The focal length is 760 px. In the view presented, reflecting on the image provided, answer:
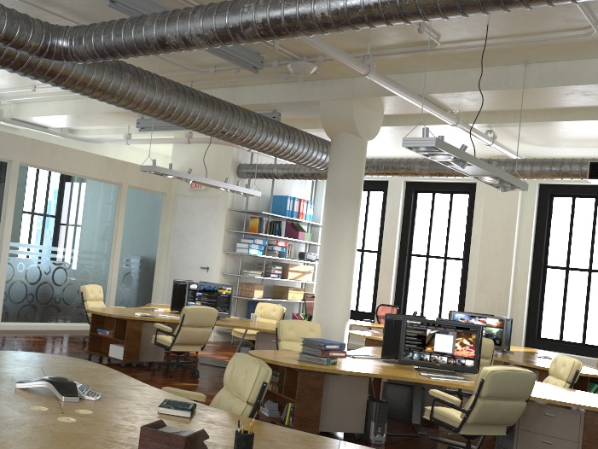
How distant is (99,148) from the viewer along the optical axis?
1855 centimetres

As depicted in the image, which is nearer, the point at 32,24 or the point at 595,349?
the point at 32,24

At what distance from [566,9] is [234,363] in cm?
499

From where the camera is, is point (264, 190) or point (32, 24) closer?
point (32, 24)

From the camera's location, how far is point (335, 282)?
36.9 ft

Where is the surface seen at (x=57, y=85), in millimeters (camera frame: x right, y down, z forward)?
(-2530, -1487, 7735)

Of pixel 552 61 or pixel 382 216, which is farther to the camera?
pixel 382 216

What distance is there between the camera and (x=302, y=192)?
18531mm

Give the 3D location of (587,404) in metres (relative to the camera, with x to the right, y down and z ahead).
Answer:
(2.55, 1.64, 7.73)

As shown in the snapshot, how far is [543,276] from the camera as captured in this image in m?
16.8

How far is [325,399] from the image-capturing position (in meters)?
7.92

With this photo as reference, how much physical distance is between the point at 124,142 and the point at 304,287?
225 inches

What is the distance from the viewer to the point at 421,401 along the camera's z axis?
383 inches

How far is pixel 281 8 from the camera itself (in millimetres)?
5632

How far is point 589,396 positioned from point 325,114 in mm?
5037

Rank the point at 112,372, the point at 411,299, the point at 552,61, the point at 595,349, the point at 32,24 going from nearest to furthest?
the point at 112,372
the point at 32,24
the point at 552,61
the point at 595,349
the point at 411,299

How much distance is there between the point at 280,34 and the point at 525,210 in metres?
12.0

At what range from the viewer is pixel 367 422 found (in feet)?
26.8

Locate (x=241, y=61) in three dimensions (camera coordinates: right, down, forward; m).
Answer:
(-0.73, -2.10, 9.81)

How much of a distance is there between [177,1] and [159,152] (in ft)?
40.5

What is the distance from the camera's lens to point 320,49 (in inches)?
328

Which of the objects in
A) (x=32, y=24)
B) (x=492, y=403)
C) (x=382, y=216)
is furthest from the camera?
(x=382, y=216)

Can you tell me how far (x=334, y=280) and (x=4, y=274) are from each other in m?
5.80
